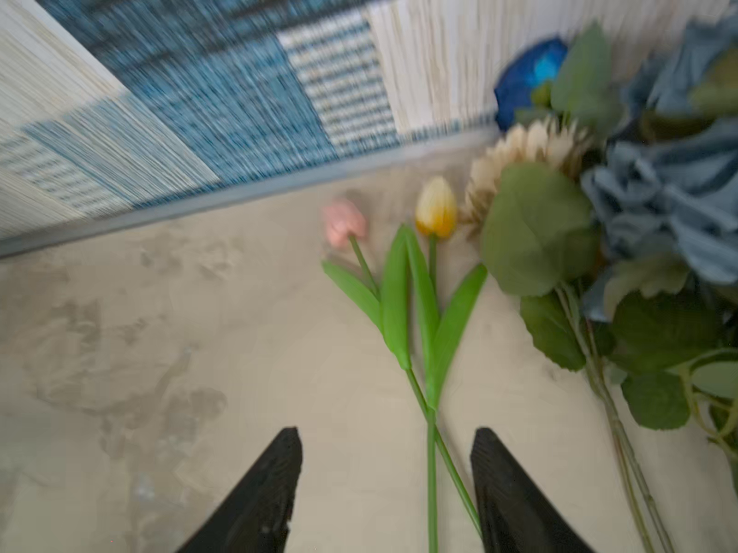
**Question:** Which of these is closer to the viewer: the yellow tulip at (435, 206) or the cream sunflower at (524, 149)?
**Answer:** The cream sunflower

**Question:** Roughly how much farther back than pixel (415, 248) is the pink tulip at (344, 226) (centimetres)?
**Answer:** Approx. 3.9 centimetres

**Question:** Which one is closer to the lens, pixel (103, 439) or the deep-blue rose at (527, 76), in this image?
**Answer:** The deep-blue rose at (527, 76)

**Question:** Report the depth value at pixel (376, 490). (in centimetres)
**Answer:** Approx. 21.2 centimetres

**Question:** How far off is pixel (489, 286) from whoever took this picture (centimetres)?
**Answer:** Approx. 23.2 centimetres

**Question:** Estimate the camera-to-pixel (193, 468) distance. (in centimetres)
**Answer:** Approx. 25.7 centimetres

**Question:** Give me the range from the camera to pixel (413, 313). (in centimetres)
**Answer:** Approx. 24.1 centimetres

